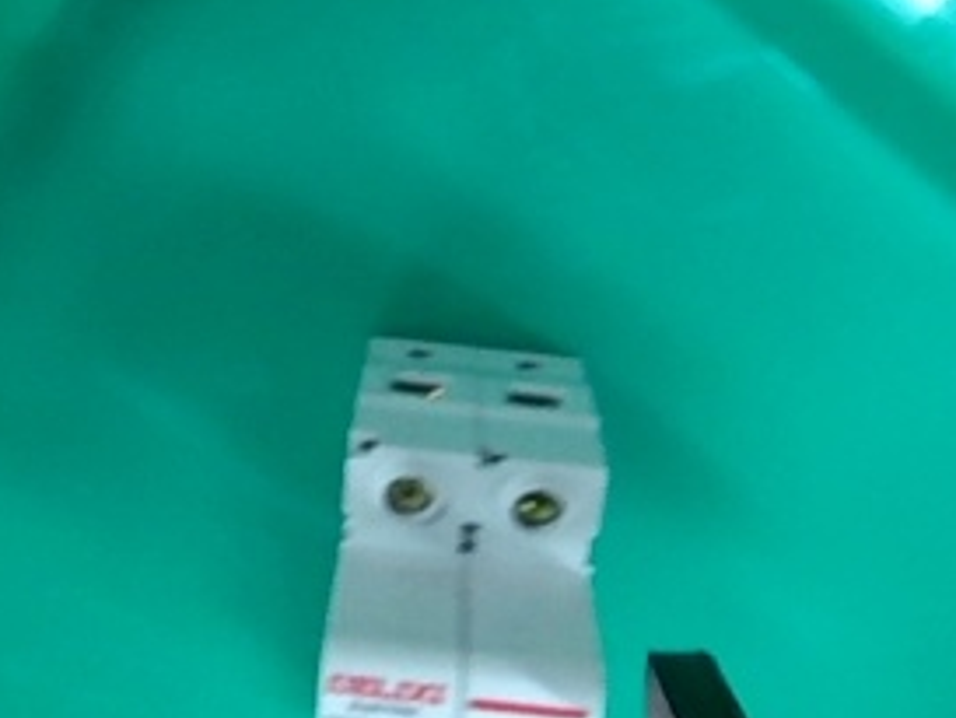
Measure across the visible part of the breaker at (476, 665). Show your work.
Actual span ≈ 3.4 cm
Endpoints: (323, 647), (604, 681)
Apparent span = √((604 − 323)² + (681 − 647)²) = 283 px
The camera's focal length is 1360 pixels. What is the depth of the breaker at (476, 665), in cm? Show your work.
Distance = focal length × actual span / apparent span = 1360 × 3.4 / 283 = 16.3 cm
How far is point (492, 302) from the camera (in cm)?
22.0
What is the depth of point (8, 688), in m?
0.25
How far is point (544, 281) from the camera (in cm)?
21.8
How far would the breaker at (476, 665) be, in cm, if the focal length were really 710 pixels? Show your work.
Distance = focal length × actual span / apparent span = 710 × 3.4 / 283 = 8.5 cm
